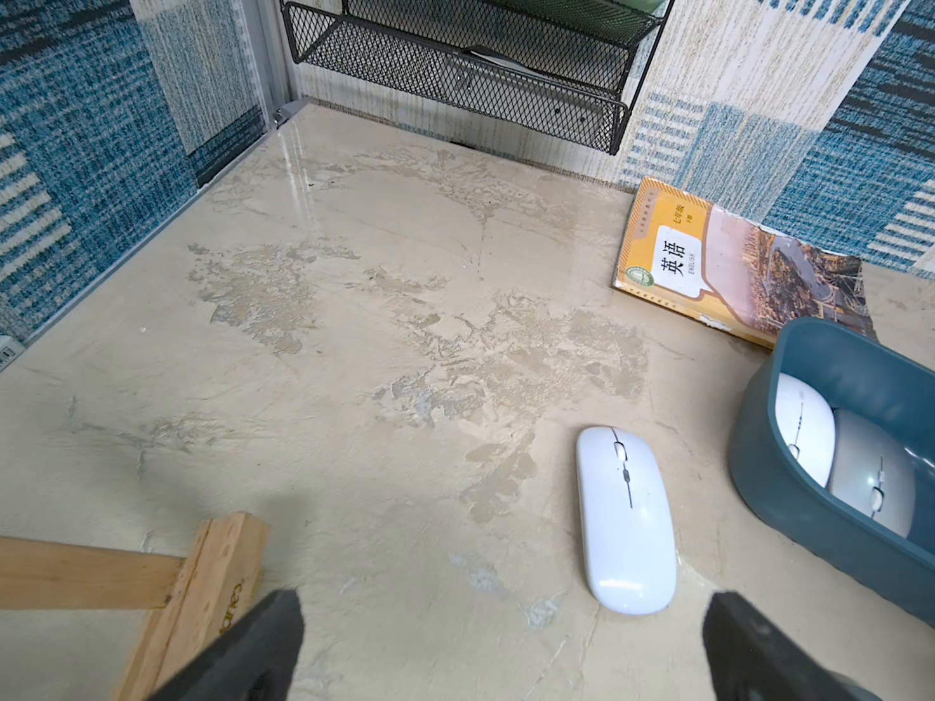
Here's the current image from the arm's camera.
Q: Quick check: width of the white mouse near (x=623, y=500)? Answer in a sentence.
A: That'd be about 55 millimeters.
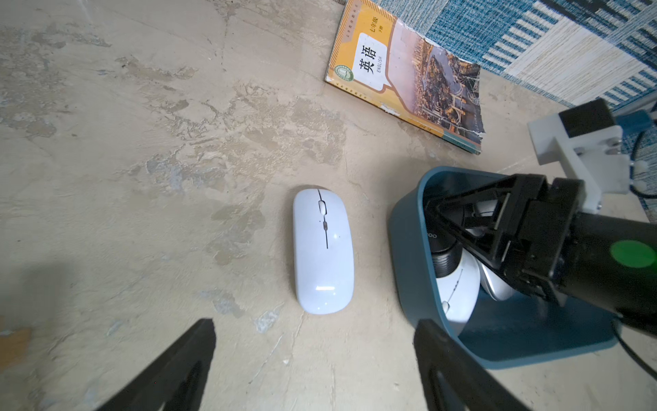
Q: Quick check: width of the mouse near (x=322, y=233)? Answer in a sentence.
A: That'd be about 54 millimeters.
